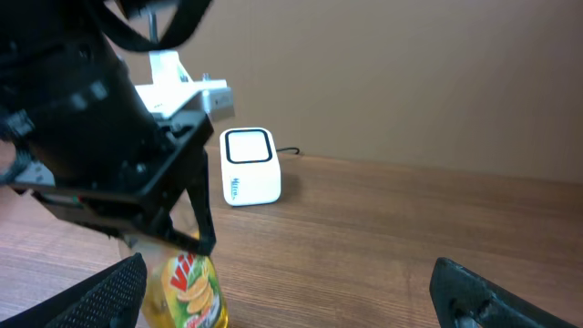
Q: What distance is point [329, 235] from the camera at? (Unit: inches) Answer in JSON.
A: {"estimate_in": 16.1}
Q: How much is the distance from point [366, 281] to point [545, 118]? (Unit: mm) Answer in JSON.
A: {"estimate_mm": 477}
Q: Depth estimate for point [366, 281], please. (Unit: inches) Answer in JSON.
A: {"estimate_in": 13.2}
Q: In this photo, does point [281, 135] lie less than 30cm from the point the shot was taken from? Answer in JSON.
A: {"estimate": false}
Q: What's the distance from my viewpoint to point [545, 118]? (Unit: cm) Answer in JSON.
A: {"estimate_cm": 53.1}
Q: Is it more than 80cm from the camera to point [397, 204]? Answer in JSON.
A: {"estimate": false}
